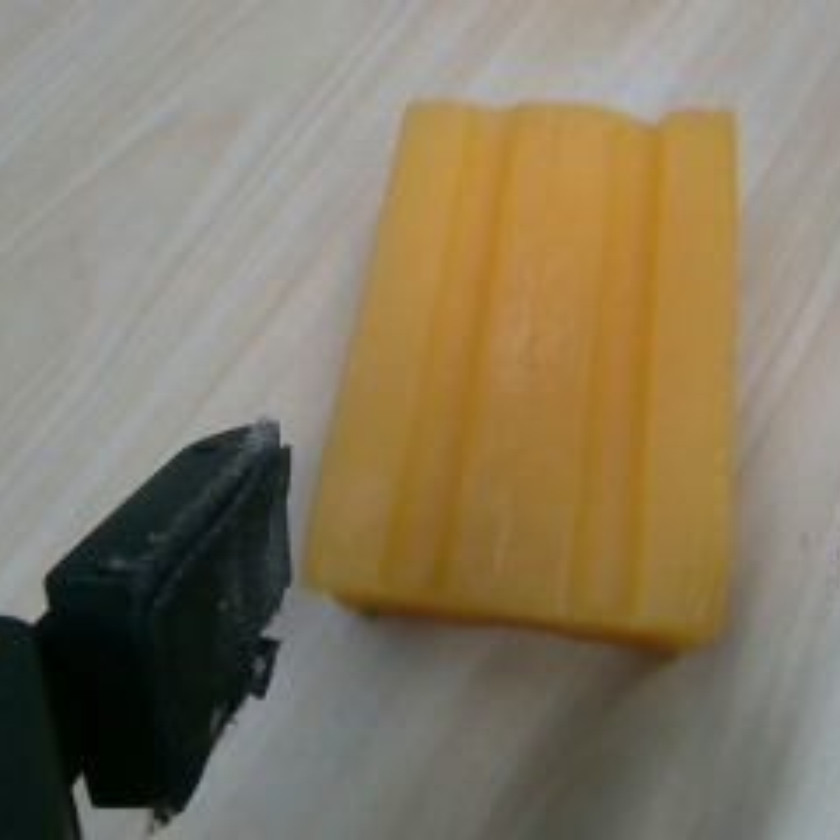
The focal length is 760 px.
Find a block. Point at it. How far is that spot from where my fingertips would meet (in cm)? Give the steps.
Where the fingertips would meet: at (569, 470), depth ≈ 11.4 cm
Block: at (533, 369), depth ≈ 13.8 cm
Forward = object depth - fingertip depth = 13.8 - 11.4 = 2.4 cm
Right of the fingertips ≈ -0.4 cm
Down from the fingertips ≈ -1.7 cm
Distance = √(forward² + right² + down²) = √(2.4² + (-0.4)² + (-1.7)²) = 3.0 cm
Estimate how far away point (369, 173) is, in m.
0.198
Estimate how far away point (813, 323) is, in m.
0.171
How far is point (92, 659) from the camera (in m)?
0.064
